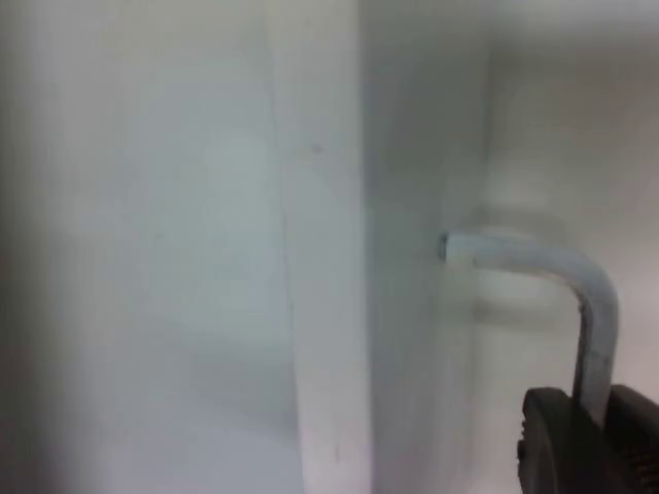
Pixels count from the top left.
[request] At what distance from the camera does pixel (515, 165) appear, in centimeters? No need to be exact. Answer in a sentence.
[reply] Measured from the camera, pixel (515, 165) is 15 cm away.
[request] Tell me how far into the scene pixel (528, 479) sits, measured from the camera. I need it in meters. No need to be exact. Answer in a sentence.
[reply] The camera is separated from pixel (528, 479) by 0.11 m.
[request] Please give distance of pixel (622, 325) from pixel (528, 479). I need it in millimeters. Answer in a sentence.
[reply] The straight-line distance between pixel (622, 325) and pixel (528, 479) is 50 mm.
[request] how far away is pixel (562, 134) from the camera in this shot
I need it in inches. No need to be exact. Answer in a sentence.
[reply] The depth of pixel (562, 134) is 5 in.
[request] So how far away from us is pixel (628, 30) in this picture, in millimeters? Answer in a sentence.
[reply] Looking through the camera, pixel (628, 30) is about 127 mm away.
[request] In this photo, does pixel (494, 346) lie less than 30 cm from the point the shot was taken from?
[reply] yes
